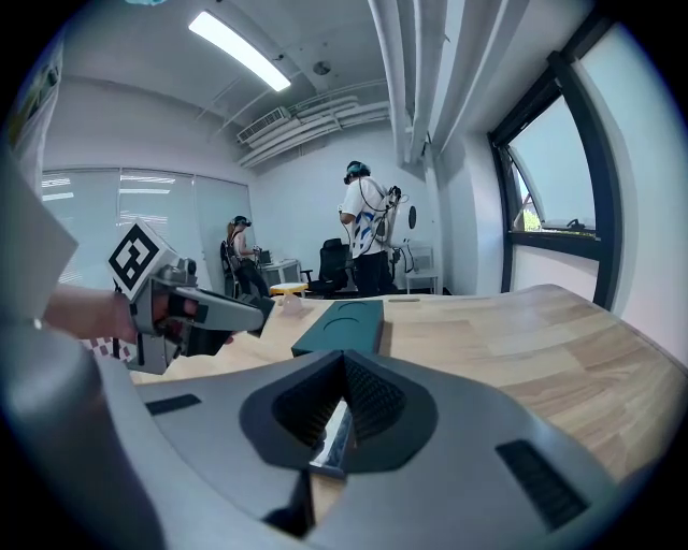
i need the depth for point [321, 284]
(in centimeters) Roughly 228.3 centimeters from the viewpoint.
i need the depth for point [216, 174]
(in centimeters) Roughly 206.6 centimeters from the viewpoint.
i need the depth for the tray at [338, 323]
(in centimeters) Roughly 36.0 centimeters from the viewpoint.
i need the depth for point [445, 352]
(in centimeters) Roughly 28.9 centimeters from the viewpoint.
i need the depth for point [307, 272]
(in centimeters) Roughly 234.5 centimeters from the viewpoint.
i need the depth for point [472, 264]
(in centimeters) Roughly 127.4 centimeters from the viewpoint.
